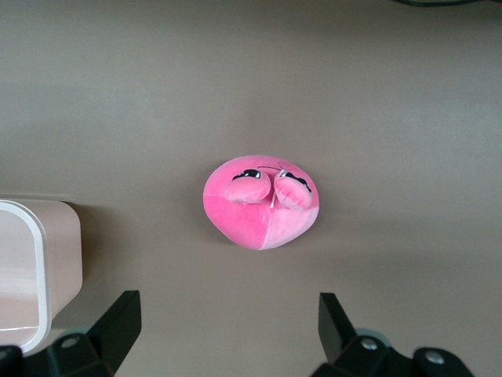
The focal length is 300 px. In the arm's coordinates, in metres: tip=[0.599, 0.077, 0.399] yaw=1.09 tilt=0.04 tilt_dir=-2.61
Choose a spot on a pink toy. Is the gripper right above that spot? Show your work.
Pink toy: pixel (260, 208)
Where the gripper would land: (250, 215)
Offset right in the image: about 0.015 m
Offset up in the image: about 0.011 m
Image right, in the arm's axes = (cos(yaw), sin(yaw)) = (cos(1.09), sin(1.09)) = (0.462, 0.887)
Image up, in the arm's axes = (-sin(yaw), cos(yaw)) = (-0.887, 0.462)
Move = offset right * image right + offset up * image up = 0.015 * (0.462, 0.887) + 0.011 * (-0.887, 0.462) = (-0.003, 0.018) m
Goal = tip + move = (0.599, 0.077) + (-0.003, 0.018) = (0.596, 0.095) m
Length of the move = sqrt((-0.003)^2 + 0.018^2) = 0.018 m
Lined up (within 0.02 m)? 0.018 < 0.02, so yes
